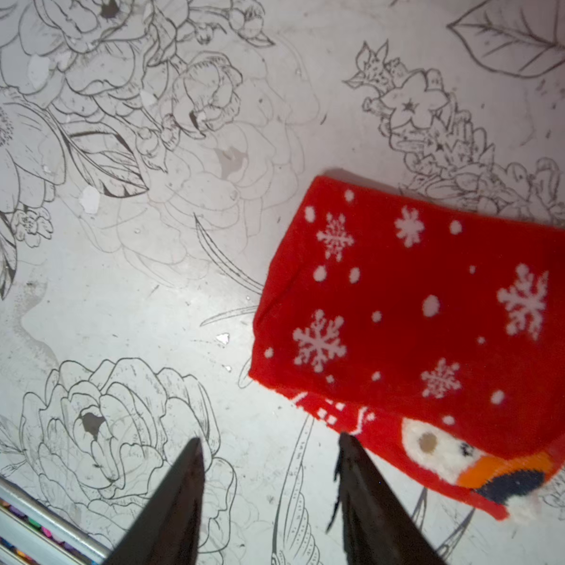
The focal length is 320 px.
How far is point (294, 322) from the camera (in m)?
0.13
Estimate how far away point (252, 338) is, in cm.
14.8
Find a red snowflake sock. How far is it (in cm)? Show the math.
Position in the image: (436, 320)
Edge pixels: (385, 459), (496, 218)
Apparent size = √((496 − 385)² + (459 − 218)²) = 265 px
Actual size ≈ 10.2 cm
Distance from the camera = focal length × actual size / apparent size = 320 × 10.2 / 265 = 12.3 cm
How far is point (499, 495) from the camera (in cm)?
12.9
